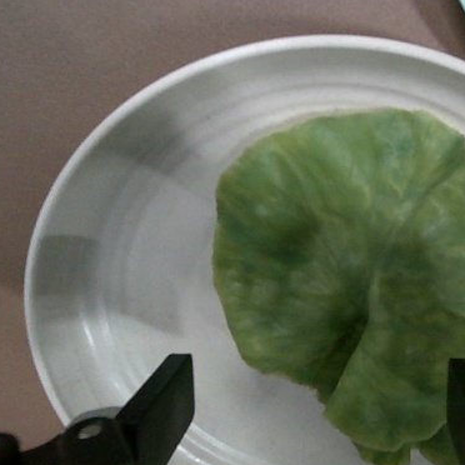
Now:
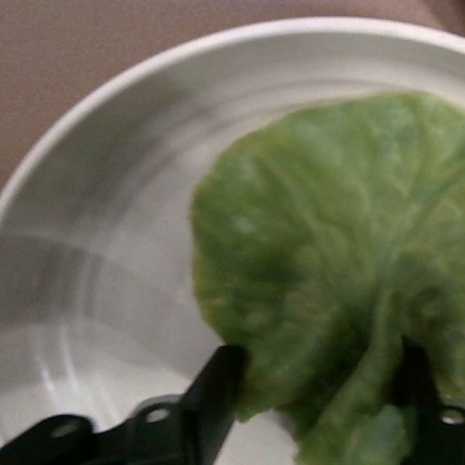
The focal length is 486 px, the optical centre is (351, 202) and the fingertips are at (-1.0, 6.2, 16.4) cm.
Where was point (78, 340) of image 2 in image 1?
[112, 305]
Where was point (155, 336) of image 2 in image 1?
[177, 302]
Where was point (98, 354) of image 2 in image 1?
[129, 317]
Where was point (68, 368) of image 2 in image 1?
[104, 328]
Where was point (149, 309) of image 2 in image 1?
[173, 277]
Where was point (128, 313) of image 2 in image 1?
[155, 281]
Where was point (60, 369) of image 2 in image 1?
[98, 328]
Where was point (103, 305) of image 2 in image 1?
[134, 274]
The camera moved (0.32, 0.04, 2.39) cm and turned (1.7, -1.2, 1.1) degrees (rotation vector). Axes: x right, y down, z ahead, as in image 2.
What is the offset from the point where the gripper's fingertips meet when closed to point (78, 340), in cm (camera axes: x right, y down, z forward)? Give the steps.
In image 1: (112, 305)
Lens distortion: small
With the camera's turn undone = (112, 305) rotated by (-1.7, 1.2, -1.1) degrees = (125, 324)
Parallax in x = 125 - 78 = 47 px
Pixels from centre = 125 - 351 = -226 px
Depth = (focal length · move right - pixels from centre · move ahead) / parallax = (486 · 0.32 - (-226) · 2.39) / 47 = (155.52 - (-540.14)) / 47 = 695.66 / 47 = 14.8 cm
Right of the camera = (x - centre x) · depth / focal length = (78 - 351) · 14.8 / 486 = -8.3 cm
Down from the camera = (y - centre y) · depth / focal length = (340 - 202) · 14.8 / 486 = 4.2 cm
From the fingertips = (right, down, depth) - fingertips = (-8.3, 4.2, 14.8) - (-1.0, 6.2, 16.4) = (-7.3, -2.0, -1.6) cm
Would closing now pinch that exact spot? no
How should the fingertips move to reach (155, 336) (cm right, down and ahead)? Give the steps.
In image 1: (177, 302)
Lens distortion: small
With the camera's turn undone = (177, 302) rotated by (-1.7, 1.2, -1.1) degrees = (189, 320)
Parallax in x = 189 - 155 = 34 px
Pixels from centre = 189 - 351 = -162 px
Depth = (focal length · move right - pixels from centre · move ahead) / parallax = (486 · 0.32 - (-162) · 2.39) / 34 = (155.52 - (-387.18)) / 34 = 542.7 / 34 = 16.0 cm
Right of the camera = (x - centre x) · depth / focal length = (155 - 351) · 16.0 / 486 = -6.5 cm
Down from the camera = (y - centre y) · depth / focal length = (336 - 202) · 16.0 / 486 = 4.4 cm
From the fingertips = (right, down, depth) - fingertips = (-6.5, 4.4, 16.0) - (-1.0, 6.2, 16.4) = (-5.5, -1.8, -0.4) cm
Would closing now pinch that exact spot? no
